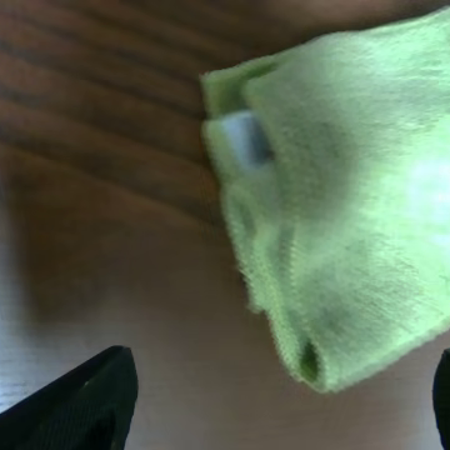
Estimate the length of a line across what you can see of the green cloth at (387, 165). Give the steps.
True size: about 12.3 cm
Edges: (354, 32), (431, 339)
Apparent size = sqrt((431 - 354)^2 + (339 - 32)^2) = 317 px
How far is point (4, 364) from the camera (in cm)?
12.3
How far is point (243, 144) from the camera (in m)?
0.140
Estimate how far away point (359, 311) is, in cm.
14.7
